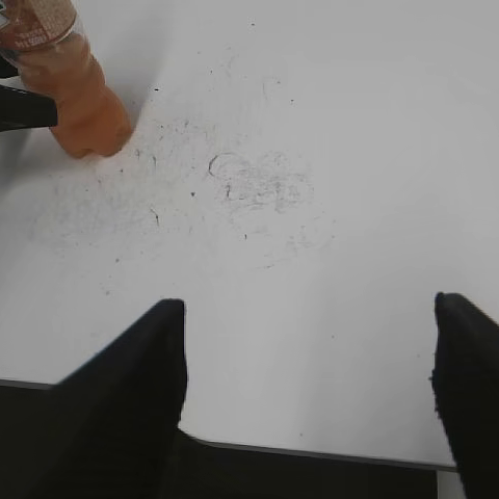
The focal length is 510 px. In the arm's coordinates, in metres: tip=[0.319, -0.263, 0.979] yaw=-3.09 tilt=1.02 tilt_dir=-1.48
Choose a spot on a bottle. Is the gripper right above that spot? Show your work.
Bottle: at (40, 36)
Spot straight below the gripper: (332, 477)
Offset right in the image ≈ -0.180 m
Offset up in the image ≈ 0.252 m
Image right, in the arm's axes = (cos(yaw), sin(yaw)) = (cos(-3.09), sin(-3.09)) = (-0.999, -0.052)
Image up, in the arm's axes = (-sin(yaw), cos(yaw)) = (0.052, -0.999)
Move = offset right * image right + offset up * image up = -0.180 * (-0.999, -0.052) + 0.252 * (0.052, -0.999) = (0.193, -0.242) m
Goal = tip + move = (0.319, -0.263) + (0.193, -0.242) = (0.512, -0.505) m
Distance to move = sqrt(0.193^2 + (-0.242)^2) = 0.310 m
Lined up (within 0.02 m)? 0.310 >= 0.02, so no
